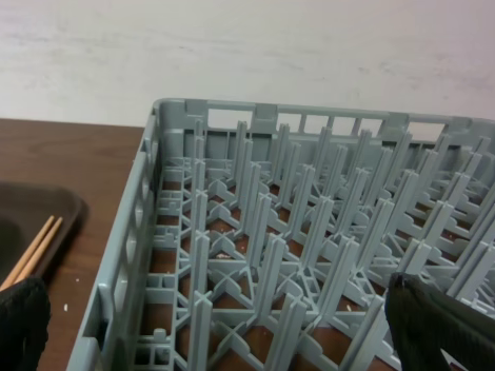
Which way should a virtual pan shift the view, left or right, so that the tray at pixel <19, 203> drifts toward the centre?
Answer:
Left
Where would the tray at pixel <19, 203> land, bottom or top, once the image is given a quarter-turn clockwise?
Answer:
Top
